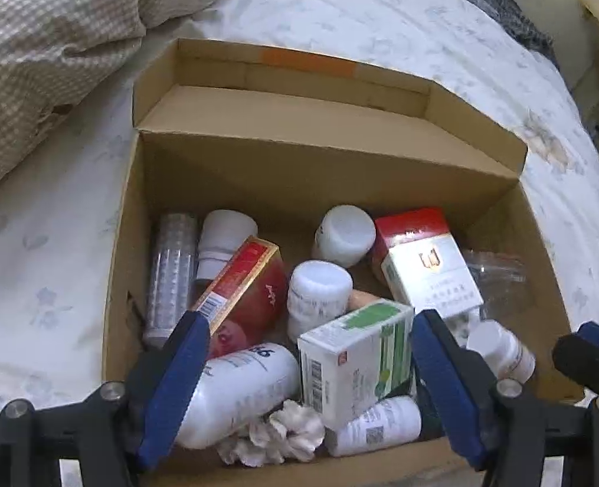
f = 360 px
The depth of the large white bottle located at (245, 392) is 166 mm.
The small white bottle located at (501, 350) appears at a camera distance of 210 mm.
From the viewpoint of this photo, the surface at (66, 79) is 209 mm away.
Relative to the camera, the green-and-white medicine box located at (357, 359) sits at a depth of 195 mm.
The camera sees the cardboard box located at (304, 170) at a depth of 226 mm.
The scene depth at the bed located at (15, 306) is 205 mm.
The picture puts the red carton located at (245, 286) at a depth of 208 mm.
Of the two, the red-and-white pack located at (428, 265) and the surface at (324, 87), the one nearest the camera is the red-and-white pack located at (428, 265).
